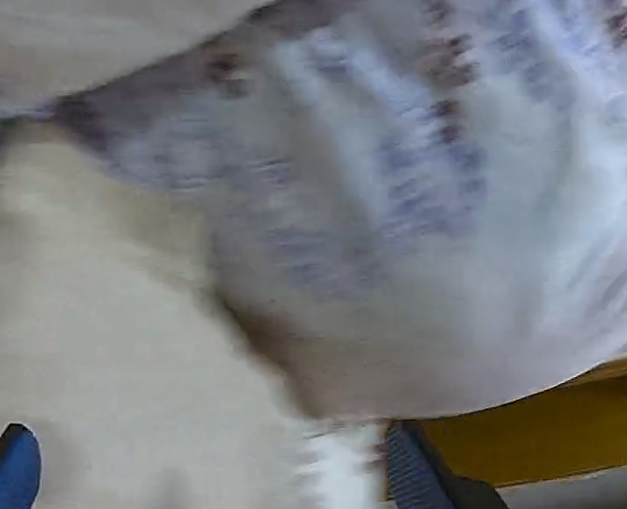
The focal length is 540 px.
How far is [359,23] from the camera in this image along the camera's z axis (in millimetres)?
163

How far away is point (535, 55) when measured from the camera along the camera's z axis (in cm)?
17.2

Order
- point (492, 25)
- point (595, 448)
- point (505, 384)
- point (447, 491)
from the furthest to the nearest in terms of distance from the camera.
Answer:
point (595, 448)
point (505, 384)
point (492, 25)
point (447, 491)

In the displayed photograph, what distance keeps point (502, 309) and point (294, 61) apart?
15.6 cm

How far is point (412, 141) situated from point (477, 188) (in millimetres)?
35

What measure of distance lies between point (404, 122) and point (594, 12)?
88 millimetres

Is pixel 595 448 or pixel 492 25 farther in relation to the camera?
pixel 595 448

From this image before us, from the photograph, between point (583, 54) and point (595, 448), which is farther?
point (595, 448)

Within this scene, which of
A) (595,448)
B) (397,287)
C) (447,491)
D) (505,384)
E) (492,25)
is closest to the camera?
(447,491)

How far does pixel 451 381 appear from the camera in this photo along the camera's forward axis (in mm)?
304

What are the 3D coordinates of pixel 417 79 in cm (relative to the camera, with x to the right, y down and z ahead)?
(3.6, -5.8, 17.4)

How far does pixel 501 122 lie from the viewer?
0.186m

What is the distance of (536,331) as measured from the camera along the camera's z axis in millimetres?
276

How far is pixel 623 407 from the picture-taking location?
158.0 cm

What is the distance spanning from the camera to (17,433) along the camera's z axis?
103 millimetres

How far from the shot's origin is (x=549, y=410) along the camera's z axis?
5.533 ft

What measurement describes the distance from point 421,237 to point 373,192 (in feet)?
0.101

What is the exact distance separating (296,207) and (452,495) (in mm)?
143

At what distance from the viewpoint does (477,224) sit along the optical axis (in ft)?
0.702

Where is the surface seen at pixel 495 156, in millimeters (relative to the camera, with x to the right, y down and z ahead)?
(69, -37, 194)

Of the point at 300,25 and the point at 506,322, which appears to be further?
the point at 506,322

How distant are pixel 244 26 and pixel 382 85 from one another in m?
0.050

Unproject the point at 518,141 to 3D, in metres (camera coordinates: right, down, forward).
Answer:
(0.078, -0.043, 0.191)
